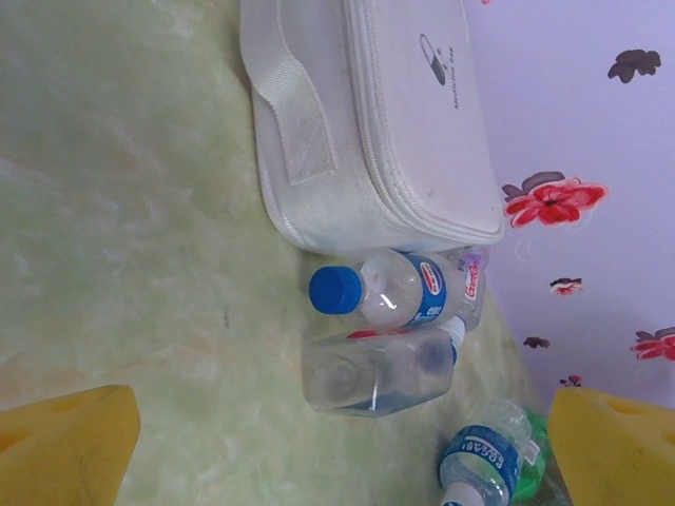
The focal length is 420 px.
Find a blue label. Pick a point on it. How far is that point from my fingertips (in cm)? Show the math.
Where the fingertips would meet: pixel (342, 382), depth ≈ 9.5 cm
Blue label: pixel (435, 290), depth ≈ 30.9 cm
Forward = object depth - fingertip depth = 30.9 - 9.5 = 21.4 cm
Right of the fingertips ≈ 7.1 cm
Down from the fingertips ≈ -0.2 cm
Straight-line distance = sqrt(forward^2 + right^2 + down^2) = sqrt(21.4^2 + 7.1^2 + (-0.2)^2) = 22.5 cm
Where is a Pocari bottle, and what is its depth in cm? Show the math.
Location: (479, 469)
Edge pixels: (450, 444), (520, 466)
Span in pixels = sqrt((520 - 450)^2 + (466 - 444)^2) = 73 px
Actual span ≈ 6.4 cm
Distance from the camera = focal length * actual span / span in pixels = 420 * 6.4 / 73 = 36.8 cm
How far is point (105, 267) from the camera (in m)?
0.175
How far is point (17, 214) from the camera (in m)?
0.152
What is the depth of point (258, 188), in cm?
25.9
